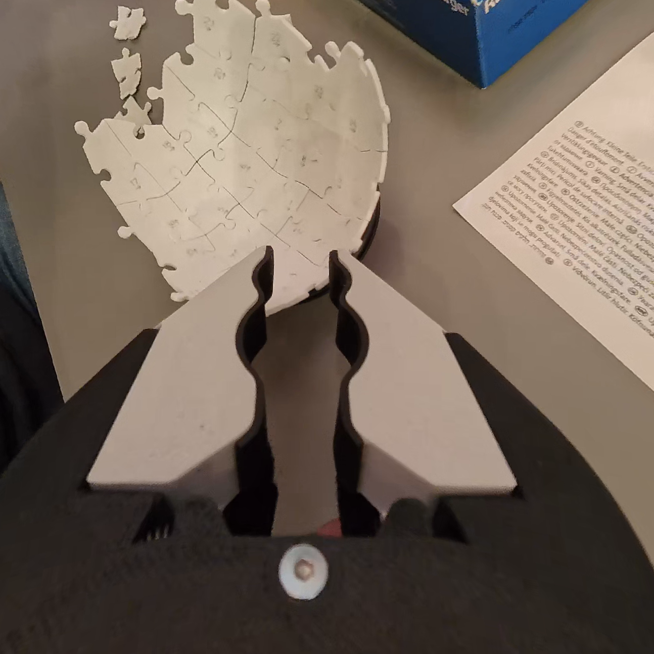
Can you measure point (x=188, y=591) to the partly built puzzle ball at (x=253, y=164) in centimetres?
17.4
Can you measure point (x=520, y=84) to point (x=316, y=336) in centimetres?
13.8
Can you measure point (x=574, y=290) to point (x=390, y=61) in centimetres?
13.8
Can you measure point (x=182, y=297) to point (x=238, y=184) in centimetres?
6.4
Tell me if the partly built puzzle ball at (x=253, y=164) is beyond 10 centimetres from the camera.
Yes.
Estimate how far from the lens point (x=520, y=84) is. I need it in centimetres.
16.8
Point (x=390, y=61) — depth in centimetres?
19.3
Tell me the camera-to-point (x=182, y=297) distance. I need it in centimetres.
16.3
